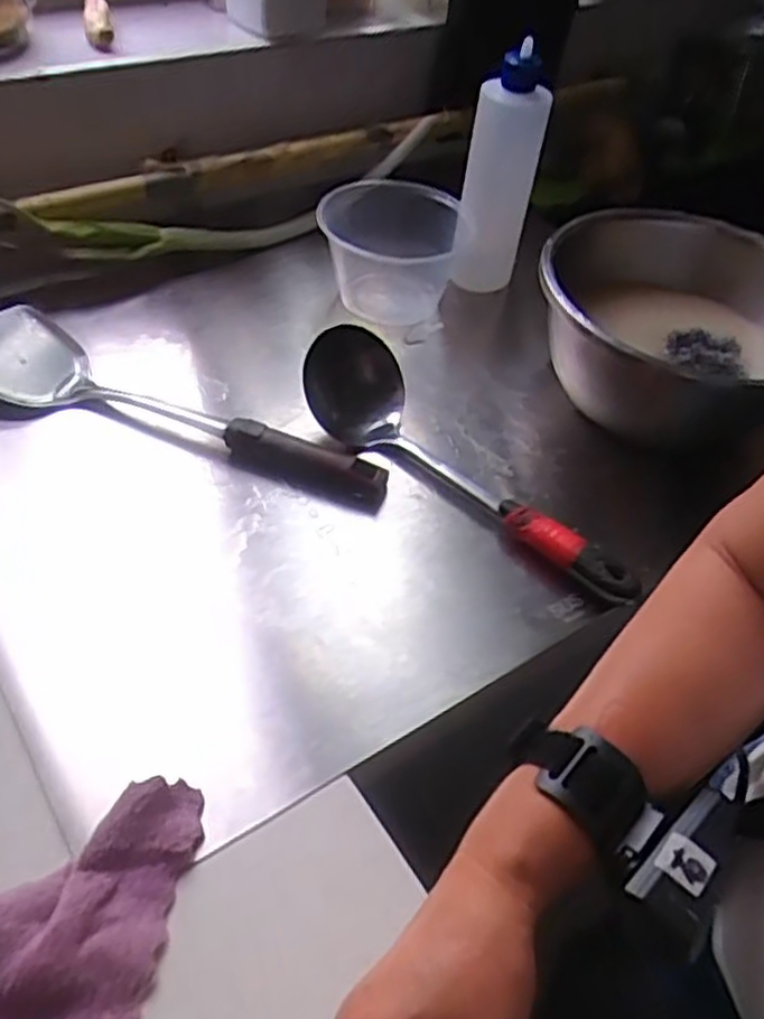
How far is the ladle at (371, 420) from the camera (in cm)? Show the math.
Opposite edges: (323, 330), (613, 603)
True span ~ 28.7 cm
Span in the image = sqrt((613 - 323)**2 + (603 - 330)**2) = 398 px
Focal length ~ 810 px
Depth = focal length * true span / span in the image = 810 * 28.7 / 398 = 58.4 cm
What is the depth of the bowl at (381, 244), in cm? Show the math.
Opposite edges: (390, 179), (390, 328)
True span ~ 14.3 cm
Span in the image = 328 - 179 = 149 px
Depth = focal length * true span / span in the image = 810 * 14.3 / 149 = 77.7 cm
